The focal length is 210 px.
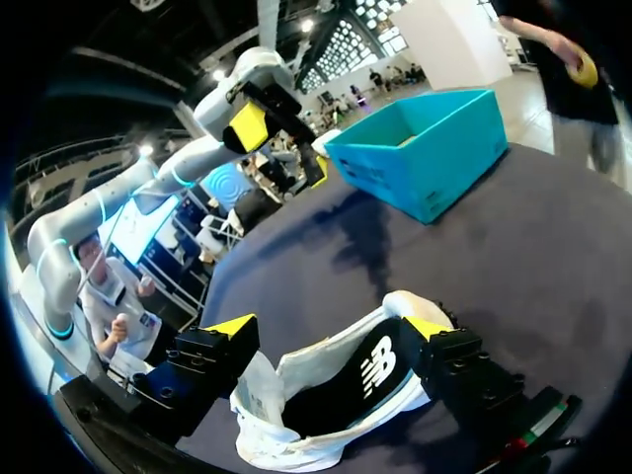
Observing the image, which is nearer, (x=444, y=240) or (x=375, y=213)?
(x=444, y=240)

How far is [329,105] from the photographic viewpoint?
6.32m

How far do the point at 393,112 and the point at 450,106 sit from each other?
0.704 ft

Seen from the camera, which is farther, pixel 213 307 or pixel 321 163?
pixel 213 307

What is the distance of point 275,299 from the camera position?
41.3cm

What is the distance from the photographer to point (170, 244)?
2.73 m

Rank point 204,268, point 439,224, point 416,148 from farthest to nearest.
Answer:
point 204,268, point 439,224, point 416,148

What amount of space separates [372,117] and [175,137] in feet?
25.87

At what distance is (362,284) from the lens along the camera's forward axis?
1.014 feet

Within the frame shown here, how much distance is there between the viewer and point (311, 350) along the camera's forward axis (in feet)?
0.51

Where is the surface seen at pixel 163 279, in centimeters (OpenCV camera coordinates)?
(-215.7, 47.9, 202.9)

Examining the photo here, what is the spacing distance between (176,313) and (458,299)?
315.8 centimetres

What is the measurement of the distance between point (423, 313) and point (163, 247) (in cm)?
338.2

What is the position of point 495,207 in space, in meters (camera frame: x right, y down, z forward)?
(0.257, -0.055, 0.245)

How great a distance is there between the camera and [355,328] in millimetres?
169

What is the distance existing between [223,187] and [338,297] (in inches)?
122.29

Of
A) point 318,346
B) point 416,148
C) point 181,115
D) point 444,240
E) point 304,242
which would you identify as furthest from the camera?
point 181,115

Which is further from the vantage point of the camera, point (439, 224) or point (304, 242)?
point (304, 242)

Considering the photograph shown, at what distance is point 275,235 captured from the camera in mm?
656

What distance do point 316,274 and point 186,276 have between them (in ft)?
9.88

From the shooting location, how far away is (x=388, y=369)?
12.8 cm

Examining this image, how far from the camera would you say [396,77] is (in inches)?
209.05

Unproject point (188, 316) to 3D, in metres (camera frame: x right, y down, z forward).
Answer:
(-1.984, 1.030, 2.286)
